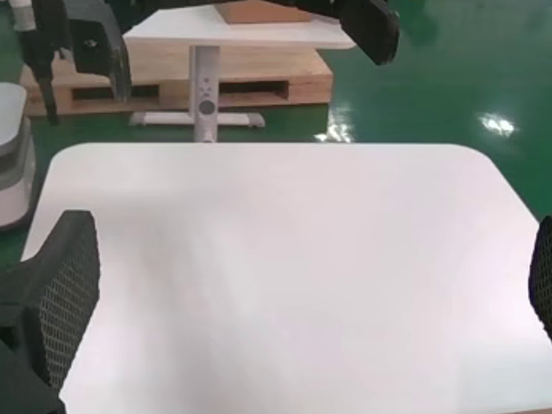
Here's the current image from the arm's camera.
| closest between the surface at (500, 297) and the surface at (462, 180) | surface at (500, 297) |
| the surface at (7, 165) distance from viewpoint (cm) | 173.4 |
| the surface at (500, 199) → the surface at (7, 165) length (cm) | 131.8 |
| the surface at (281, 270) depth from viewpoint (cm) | 71.5 |
